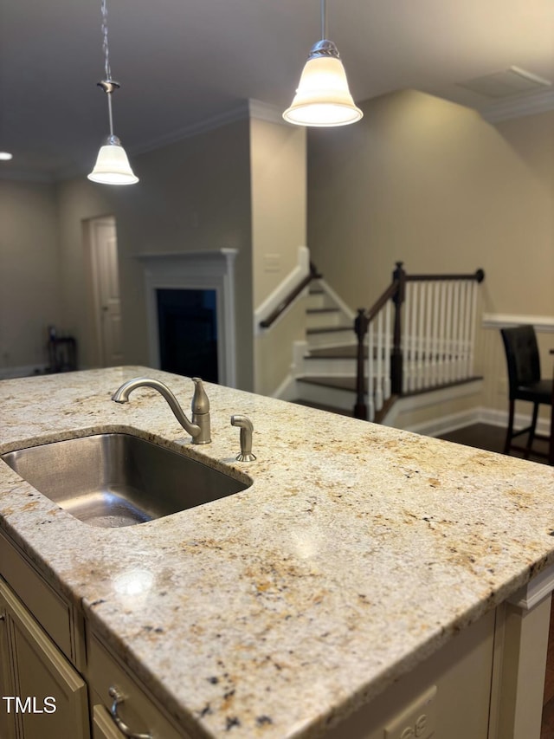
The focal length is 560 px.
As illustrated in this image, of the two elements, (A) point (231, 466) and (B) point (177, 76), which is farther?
(B) point (177, 76)

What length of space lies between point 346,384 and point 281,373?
0.63m

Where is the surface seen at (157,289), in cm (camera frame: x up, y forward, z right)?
(82, 573, -124)

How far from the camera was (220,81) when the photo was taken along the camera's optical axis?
3.84 metres

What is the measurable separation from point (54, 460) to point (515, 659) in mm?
1290

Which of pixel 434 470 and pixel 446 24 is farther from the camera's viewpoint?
pixel 446 24

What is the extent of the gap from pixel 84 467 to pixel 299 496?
841 mm

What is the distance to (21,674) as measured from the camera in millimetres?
1246

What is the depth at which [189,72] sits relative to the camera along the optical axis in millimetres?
3666

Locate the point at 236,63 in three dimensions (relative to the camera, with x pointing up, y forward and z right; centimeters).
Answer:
(193, 352, -25)

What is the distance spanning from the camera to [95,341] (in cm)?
731

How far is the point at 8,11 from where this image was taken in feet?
9.24

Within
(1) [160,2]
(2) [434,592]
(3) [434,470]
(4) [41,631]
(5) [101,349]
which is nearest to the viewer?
(2) [434,592]

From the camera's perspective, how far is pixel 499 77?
3795 millimetres

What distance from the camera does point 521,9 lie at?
110 inches

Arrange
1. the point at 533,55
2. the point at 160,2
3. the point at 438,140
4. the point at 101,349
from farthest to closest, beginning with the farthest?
1. the point at 101,349
2. the point at 438,140
3. the point at 533,55
4. the point at 160,2

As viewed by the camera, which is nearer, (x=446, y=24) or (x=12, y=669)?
(x=12, y=669)

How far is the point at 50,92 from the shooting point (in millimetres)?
4027

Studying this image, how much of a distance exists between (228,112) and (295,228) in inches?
42.2

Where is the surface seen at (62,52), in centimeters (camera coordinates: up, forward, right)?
(189, 332, -128)

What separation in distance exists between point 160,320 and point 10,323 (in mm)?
2752

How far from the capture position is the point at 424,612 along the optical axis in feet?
2.59

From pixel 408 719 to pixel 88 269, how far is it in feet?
23.3
